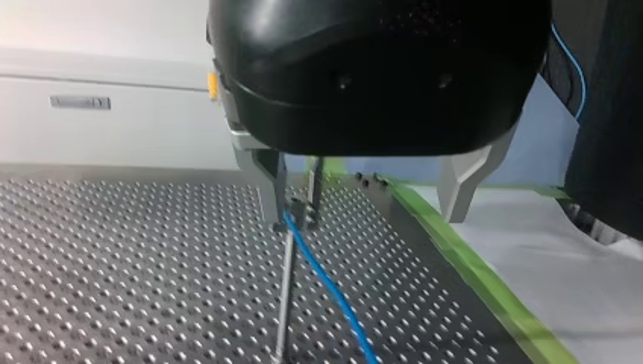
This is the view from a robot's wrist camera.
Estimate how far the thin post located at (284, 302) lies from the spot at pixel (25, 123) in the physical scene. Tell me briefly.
Roughly 95.0 centimeters.
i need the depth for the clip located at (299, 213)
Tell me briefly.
Estimated at 28.9 centimeters.
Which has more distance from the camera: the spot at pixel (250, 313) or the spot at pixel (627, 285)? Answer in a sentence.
The spot at pixel (627, 285) is further away.
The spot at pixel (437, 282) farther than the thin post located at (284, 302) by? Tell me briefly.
Roughly 14.5 centimeters.
